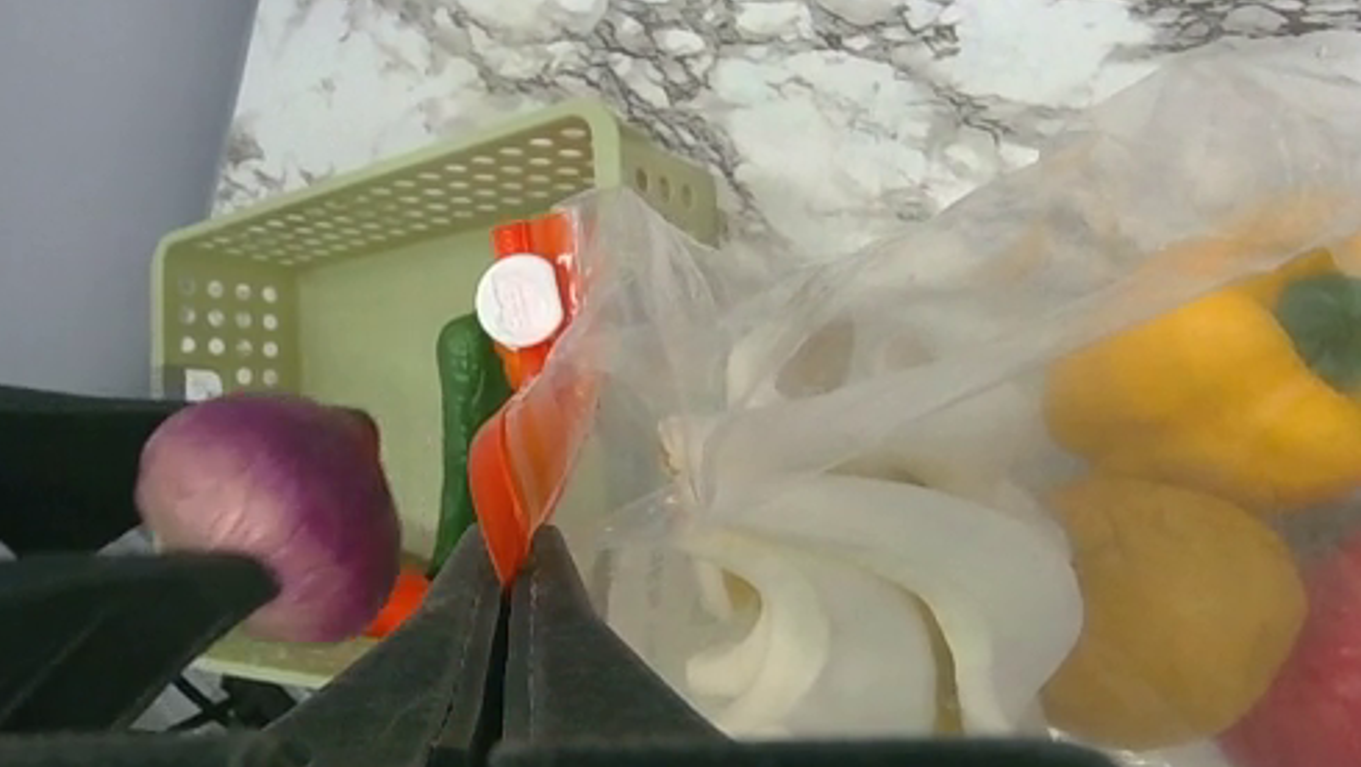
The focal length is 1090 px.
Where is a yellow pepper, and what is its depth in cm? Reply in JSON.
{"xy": [1281, 390], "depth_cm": 24.2}
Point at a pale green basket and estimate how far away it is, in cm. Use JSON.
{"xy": [318, 293], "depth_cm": 58.5}
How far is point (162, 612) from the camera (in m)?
0.251
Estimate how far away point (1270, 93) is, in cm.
30.0
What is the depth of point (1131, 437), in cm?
26.0
